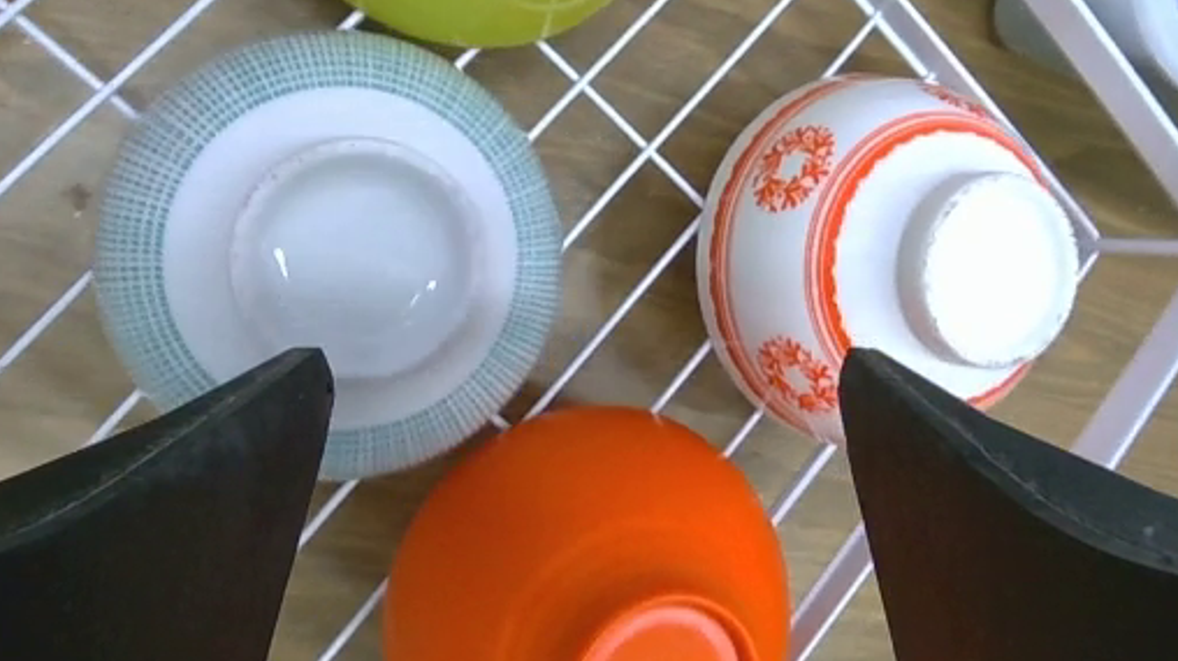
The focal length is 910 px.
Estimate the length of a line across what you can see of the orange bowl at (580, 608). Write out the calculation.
True size: about 10.1 cm
Edge pixels: (386, 605), (789, 605)
Size in pixels = 789 - 386 = 403 px
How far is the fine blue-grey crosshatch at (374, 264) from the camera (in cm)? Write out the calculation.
True size: about 9.8 cm
Edge pixels: (116, 153), (547, 338)
Size in pixels = sqrt((547 - 116)^2 + (338 - 153)^2) = 469 px
Depth = focal length * true size / size in pixels = 910 * 9.8 / 469 = 19.0 cm
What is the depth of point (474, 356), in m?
0.20
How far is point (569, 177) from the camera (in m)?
0.30
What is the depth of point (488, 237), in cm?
19.3
